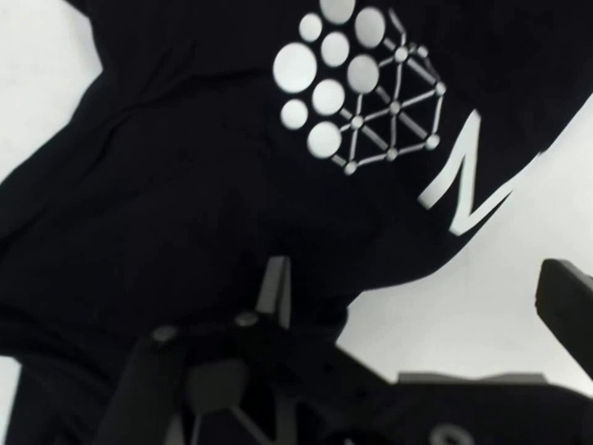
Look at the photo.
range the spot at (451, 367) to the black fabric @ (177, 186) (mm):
214
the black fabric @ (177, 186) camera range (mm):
263
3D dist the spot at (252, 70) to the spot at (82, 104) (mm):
98
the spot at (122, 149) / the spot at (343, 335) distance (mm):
178
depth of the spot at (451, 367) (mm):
302
